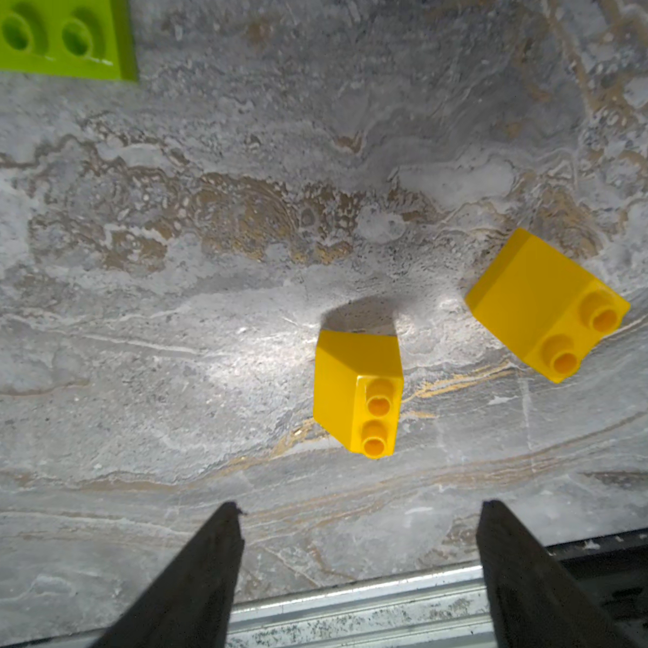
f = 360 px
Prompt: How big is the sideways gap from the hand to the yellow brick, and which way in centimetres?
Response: 0.4 cm to the left

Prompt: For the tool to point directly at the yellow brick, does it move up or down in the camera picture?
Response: up

